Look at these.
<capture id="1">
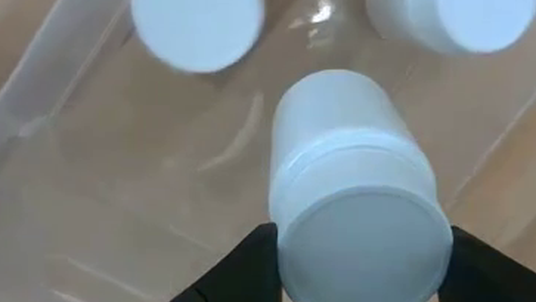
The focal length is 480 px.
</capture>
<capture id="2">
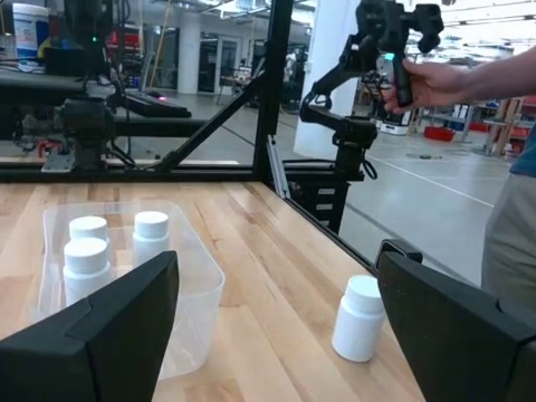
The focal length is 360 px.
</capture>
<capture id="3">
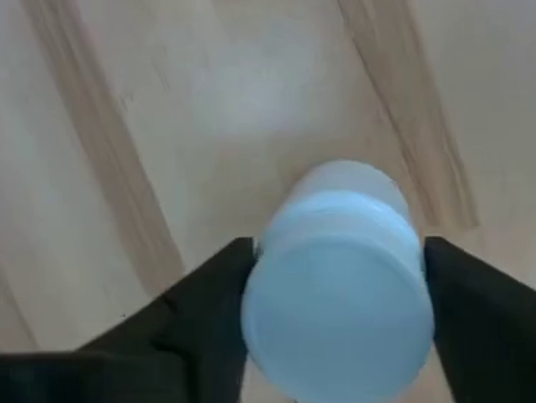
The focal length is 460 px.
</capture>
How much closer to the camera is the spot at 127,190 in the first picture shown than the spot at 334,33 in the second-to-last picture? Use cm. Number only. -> 262.9
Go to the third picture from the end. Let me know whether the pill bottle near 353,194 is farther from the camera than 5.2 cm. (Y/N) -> Y
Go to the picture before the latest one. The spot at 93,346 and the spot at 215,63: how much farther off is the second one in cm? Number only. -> 295.8
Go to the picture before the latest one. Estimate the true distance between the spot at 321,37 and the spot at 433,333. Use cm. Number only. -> 310.0
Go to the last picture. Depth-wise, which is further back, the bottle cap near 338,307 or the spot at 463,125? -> spot at 463,125
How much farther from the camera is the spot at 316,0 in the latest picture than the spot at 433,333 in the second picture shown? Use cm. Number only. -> 5.6
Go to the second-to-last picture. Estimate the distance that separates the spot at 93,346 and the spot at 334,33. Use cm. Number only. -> 315.1
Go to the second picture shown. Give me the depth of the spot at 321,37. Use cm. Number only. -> 286.5
